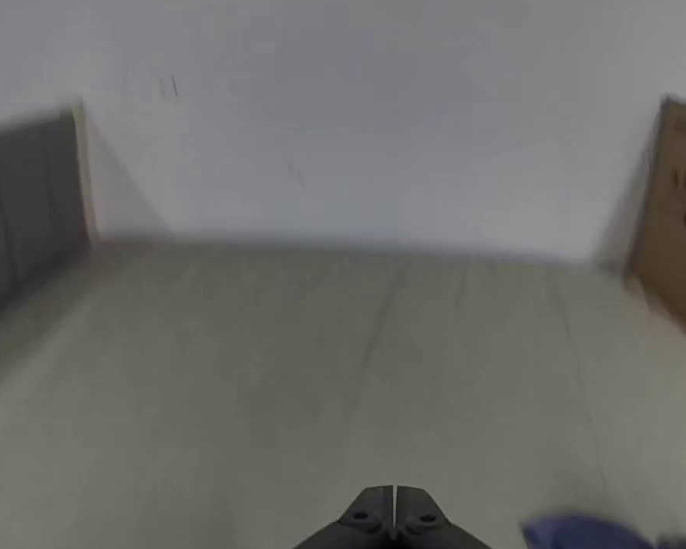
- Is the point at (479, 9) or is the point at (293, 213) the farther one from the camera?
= point at (293, 213)
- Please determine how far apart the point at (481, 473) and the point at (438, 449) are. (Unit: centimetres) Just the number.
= 5.8
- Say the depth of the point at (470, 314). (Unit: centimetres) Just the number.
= 76.7
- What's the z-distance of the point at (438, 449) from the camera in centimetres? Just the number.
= 46.7
